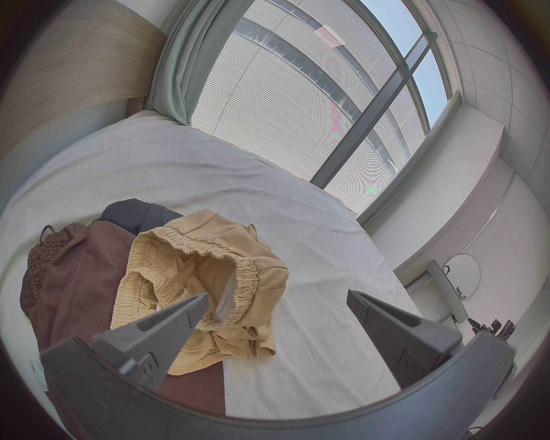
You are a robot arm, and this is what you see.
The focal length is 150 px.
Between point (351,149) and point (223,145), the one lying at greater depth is point (351,149).
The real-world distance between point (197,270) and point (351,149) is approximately 154.4 centimeters.
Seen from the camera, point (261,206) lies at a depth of 54.1 centimeters.
